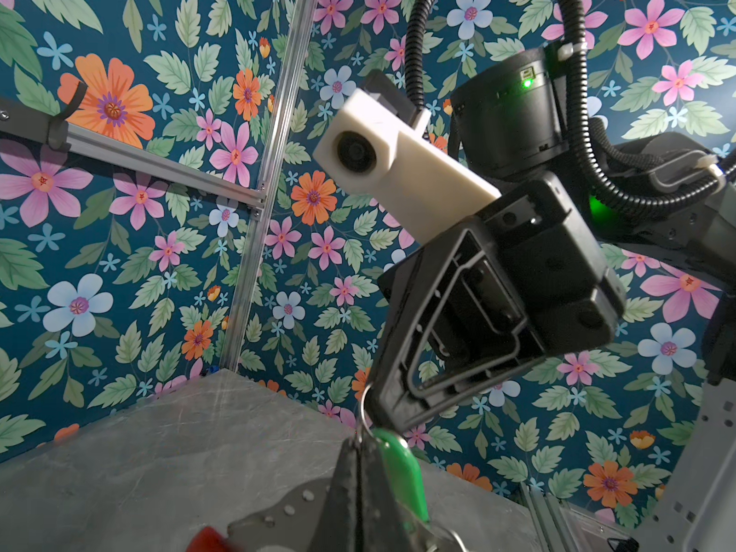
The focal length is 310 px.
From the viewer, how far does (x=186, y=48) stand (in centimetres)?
48.8

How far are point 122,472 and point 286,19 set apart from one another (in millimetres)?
846

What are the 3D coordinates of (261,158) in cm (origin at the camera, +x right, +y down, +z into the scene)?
(-25.2, -25.9, 72.8)

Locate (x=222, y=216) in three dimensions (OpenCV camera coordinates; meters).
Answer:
(-0.314, -0.119, 0.660)

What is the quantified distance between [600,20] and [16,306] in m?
1.006

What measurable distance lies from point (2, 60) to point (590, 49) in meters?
0.856

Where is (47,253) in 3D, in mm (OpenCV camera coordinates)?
(-415, -27, 392)

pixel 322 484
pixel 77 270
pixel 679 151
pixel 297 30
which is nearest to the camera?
pixel 322 484

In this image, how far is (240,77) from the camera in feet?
1.988

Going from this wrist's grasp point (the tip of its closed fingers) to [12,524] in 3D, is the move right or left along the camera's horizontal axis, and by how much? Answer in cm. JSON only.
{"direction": "left", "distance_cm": 37.7}

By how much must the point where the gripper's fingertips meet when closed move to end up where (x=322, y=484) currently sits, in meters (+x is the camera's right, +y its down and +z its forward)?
(-0.013, 0.015, 0.011)

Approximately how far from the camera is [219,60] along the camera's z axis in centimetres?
55.0

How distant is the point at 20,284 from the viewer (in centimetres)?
37.3

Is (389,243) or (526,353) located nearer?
(526,353)

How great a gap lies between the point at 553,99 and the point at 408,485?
0.694ft

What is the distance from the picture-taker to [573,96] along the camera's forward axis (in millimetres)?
189

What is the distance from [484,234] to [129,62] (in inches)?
21.17

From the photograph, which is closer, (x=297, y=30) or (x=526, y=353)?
(x=526, y=353)

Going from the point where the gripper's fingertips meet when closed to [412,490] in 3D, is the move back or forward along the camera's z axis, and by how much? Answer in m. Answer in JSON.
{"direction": "back", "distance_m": 0.022}

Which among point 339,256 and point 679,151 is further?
point 339,256

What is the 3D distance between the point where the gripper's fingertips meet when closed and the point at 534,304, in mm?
96

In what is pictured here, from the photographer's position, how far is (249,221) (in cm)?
74.2

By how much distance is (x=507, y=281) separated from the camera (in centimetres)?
13.5

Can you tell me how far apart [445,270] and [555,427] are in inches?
26.56

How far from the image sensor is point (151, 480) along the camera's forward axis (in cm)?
41.1

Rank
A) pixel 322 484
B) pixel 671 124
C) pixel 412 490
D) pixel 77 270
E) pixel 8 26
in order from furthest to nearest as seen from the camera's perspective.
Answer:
pixel 671 124 → pixel 77 270 → pixel 8 26 → pixel 322 484 → pixel 412 490

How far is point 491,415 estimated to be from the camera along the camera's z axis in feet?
2.171
